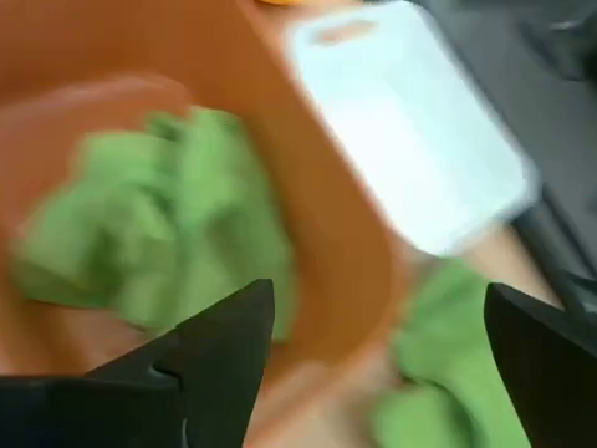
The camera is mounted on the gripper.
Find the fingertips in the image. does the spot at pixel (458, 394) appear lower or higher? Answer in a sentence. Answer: In the image, the spot at pixel (458, 394) appears lower than the fingertips.
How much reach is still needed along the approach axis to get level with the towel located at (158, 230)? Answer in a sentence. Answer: The gripper's remaining advance to be level with the towel located at (158, 230) is 108mm.
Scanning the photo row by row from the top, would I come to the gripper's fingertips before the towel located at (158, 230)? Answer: No.
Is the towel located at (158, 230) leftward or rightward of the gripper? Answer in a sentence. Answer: With the gripper as reference, the towel located at (158, 230) sits to the left.
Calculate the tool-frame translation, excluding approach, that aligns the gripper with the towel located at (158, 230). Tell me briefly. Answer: The gripper should go 112mm to the left and 24mm down.
